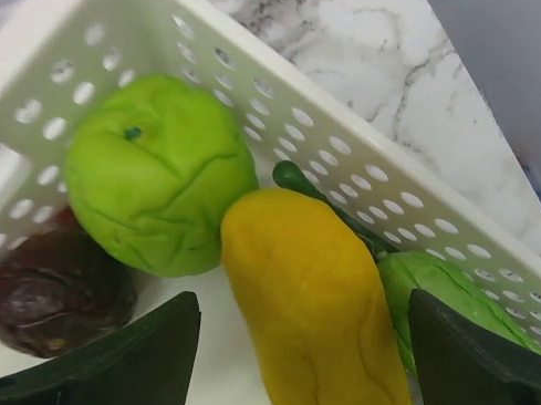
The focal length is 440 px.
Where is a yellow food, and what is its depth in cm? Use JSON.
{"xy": [303, 274], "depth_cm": 12.6}
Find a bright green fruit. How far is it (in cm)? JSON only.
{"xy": [158, 158], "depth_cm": 12.9}
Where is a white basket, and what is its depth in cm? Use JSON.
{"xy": [85, 33], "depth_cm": 12.2}
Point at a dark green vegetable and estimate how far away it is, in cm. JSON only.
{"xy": [289, 177], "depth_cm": 17.4}
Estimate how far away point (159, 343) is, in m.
0.11
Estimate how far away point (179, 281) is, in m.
0.19
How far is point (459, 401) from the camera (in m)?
0.10
